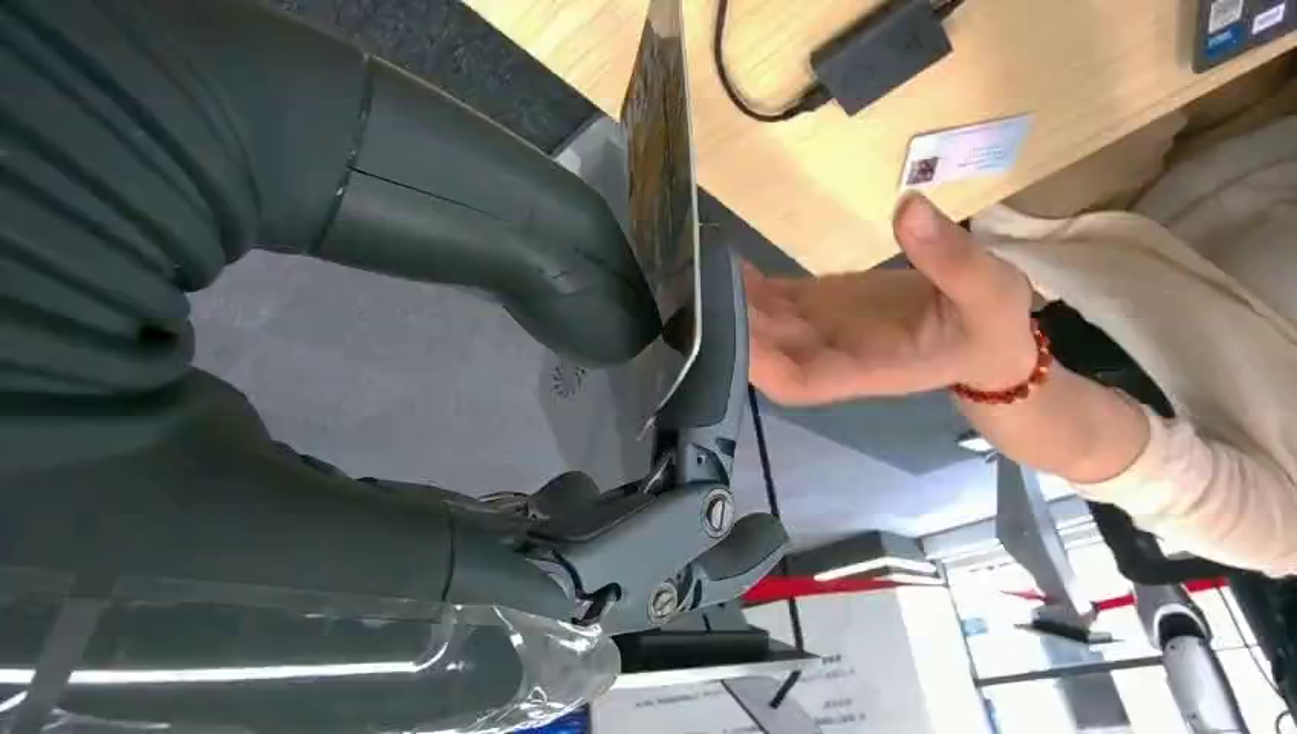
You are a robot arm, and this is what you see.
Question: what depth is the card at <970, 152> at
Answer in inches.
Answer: It's 19.4 inches away.

